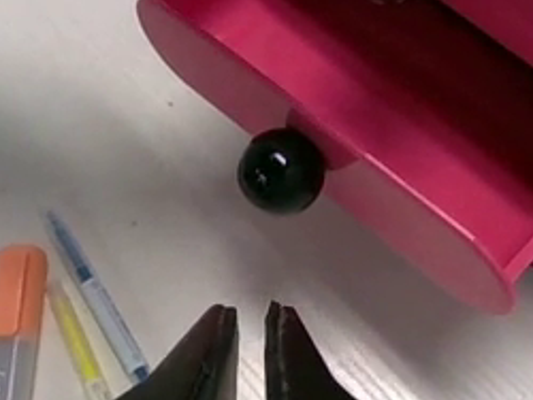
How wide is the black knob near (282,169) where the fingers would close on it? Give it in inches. 1.1
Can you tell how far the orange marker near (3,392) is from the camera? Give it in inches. 13.8
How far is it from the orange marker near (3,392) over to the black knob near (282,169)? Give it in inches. 6.4
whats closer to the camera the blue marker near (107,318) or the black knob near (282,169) black knob
